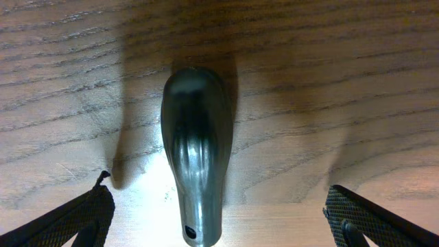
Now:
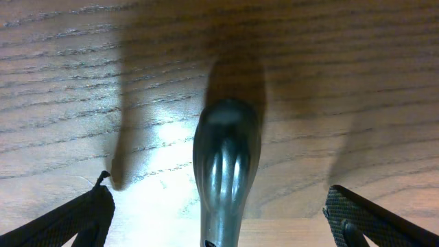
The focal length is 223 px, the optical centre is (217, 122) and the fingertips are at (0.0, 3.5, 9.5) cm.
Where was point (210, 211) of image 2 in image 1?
[183, 192]
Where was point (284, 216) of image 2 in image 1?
[270, 201]
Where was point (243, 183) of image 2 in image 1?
[213, 159]
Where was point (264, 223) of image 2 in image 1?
[250, 209]
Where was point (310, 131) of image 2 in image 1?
[289, 106]
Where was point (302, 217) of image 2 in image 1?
[290, 202]
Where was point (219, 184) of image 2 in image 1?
[187, 161]
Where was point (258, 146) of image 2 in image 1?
[229, 120]
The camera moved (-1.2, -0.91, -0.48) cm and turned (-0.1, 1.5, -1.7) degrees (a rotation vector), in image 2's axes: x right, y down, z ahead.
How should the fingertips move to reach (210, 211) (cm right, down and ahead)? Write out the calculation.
Match in image 1: (183, 192)
Lens distortion: small
Without the rotation = (183, 192) rotated by (0.1, -1.5, 1.7) degrees = (175, 191)
Shift in x = 175 - 210 = -35 px
Pixels from centre = 175 - 217 = -42 px
Depth = (focal length * move right - pixels from centre * move ahead) / shift = (223 * (-1.2) - (-42) * (-0.48)) / (-35) = (-267.6 - 20.16) / (-35) = -287.76 / (-35) = 8.2 cm
Right of the camera = (x - centre x) * depth / focal length = (210 - 217) * 8.2 / 223 = -0.3 cm
Down from the camera = (y - centre y) * depth / focal length = (211 - 122) * 8.2 / 223 = 3.3 cm
From the fingertips = (right, down, depth) - fingertips = (-0.3, 3.3, 8.2) - (0.0, 3.5, 9.5) = (-0.3, -0.2, -1.3) cm
Between the fingers? yes
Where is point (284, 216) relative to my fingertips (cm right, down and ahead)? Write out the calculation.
Match in image 1: (270, 201)
Lens distortion: small
Without the rotation = (270, 201) rotated by (0.1, -1.5, 1.7) degrees = (261, 202)
Shift in x = 261 - 284 = -23 px
Pixels from centre = 261 - 217 = 44 px
Depth = (focal length * move right - pixels from centre * move ahead) / shift = (223 * (-1.2) - 44 * (-0.48)) / (-23) = (-267.6 - (-21.12)) / (-23) = -246.48 / (-23) = 10.7 cm
Right of the camera = (x - centre x) * depth / focal length = (284 - 217) * 10.7 / 223 = 3.2 cm
Down from the camera = (y - centre y) * depth / focal length = (216 - 122) * 10.7 / 223 = 4.5 cm
From the fingertips = (right, down, depth) - fingertips = (3.2, 4.5, 10.7) - (0.0, 3.5, 9.5) = (3.2, 1.0, 1.2) cm
Between the fingers? maybe
